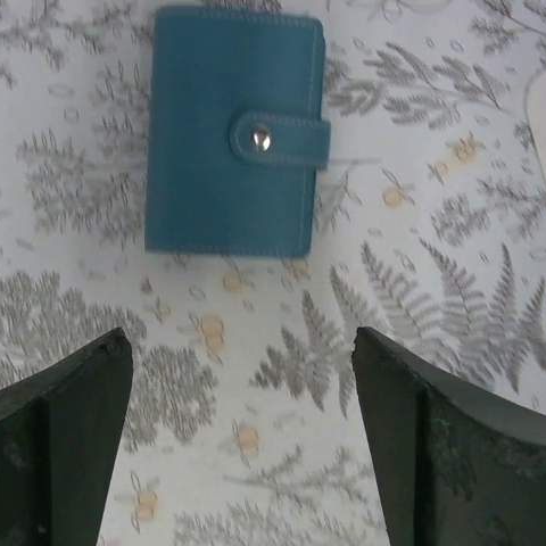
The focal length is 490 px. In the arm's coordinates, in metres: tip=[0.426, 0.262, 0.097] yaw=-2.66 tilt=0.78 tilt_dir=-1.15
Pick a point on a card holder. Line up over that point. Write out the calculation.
Card holder: at (238, 127)
Going straight down, the gripper lands at: (233, 298)
Error right in the image ≈ 0.002 m
Error up in the image ≈ 0.076 m
Image right, in the arm's axes = (cos(yaw), sin(yaw)) = (cos(-2.66), sin(-2.66)) = (-0.886, -0.463)
Image up, in the arm's axes = (-sin(yaw), cos(yaw)) = (0.463, -0.886)
Move = error right * image right + error up * image up = 0.002 * (-0.886, -0.463) + 0.076 * (0.463, -0.886) = (0.033, -0.068) m
Goal = tip + move = (0.426, 0.262) + (0.033, -0.068) = (0.459, 0.194) m
Distance to move = sqrt(0.033^2 + (-0.068)^2) = 0.076 m
Lined up already (within 0.02 m)? 0.076 >= 0.02, so no
